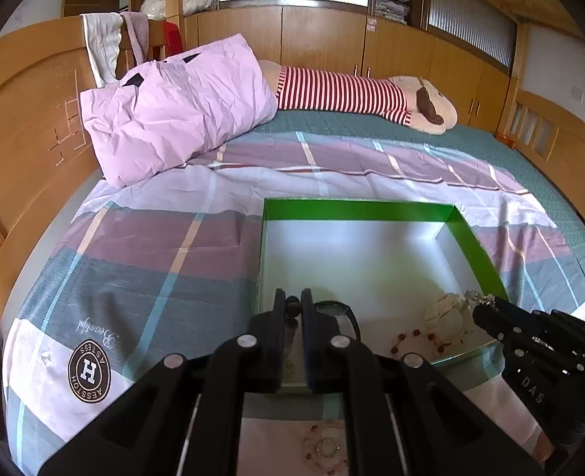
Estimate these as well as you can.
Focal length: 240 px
Which is the far one, the surface at (247, 51) or the lilac pillow at (175, 105)?
[1] the surface at (247, 51)
[2] the lilac pillow at (175, 105)
-> 1
camera to the green-walled box at (356, 210) distance pls
[1] 16.5 cm
[2] 29.2 cm
-> 2
Give me the range from the camera to the striped plush toy at (368, 94).
[1] 52.5 cm
[2] 162.3 cm
[3] 111.4 cm
[4] 76.5 cm
-> 4
Hey, which is nearer the camera, the surface at (210, 61) or the surface at (384, 130)?
[1] the surface at (384, 130)
[2] the surface at (210, 61)
-> 2
The surface at (386, 98) is how far from the camera?
[1] 121.8 cm
[2] 76.4 cm
-> 2
How far does the camera sit from the surface at (153, 71)?
[1] 66.0 cm
[2] 36.7 cm
[3] 118.8 cm
-> 2
